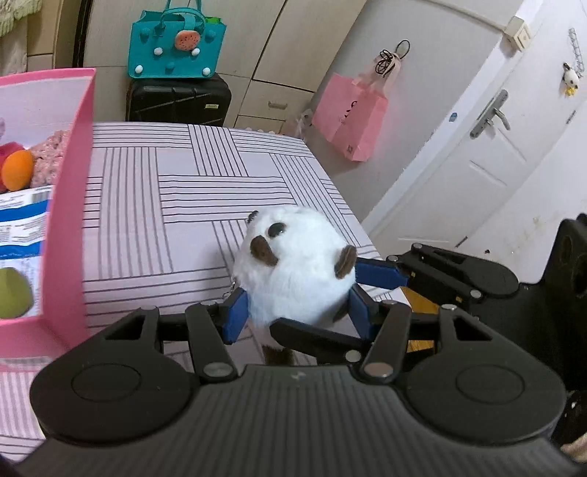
Give the depth of the white door @ (495, 154) relative to the camera. Answer in cm. Number only. 91.3
what is distance of the pink striped cover @ (206, 191) to the camera
Answer in cm. Number only. 32.3
Work out how far the round white plush toy @ (294, 272) is from the camera's viewpoint. Answer in cm. Number only. 13.6
Work out which of the black suitcase @ (180, 99) and the teal felt bag @ (176, 44) is closer to the camera. teal felt bag
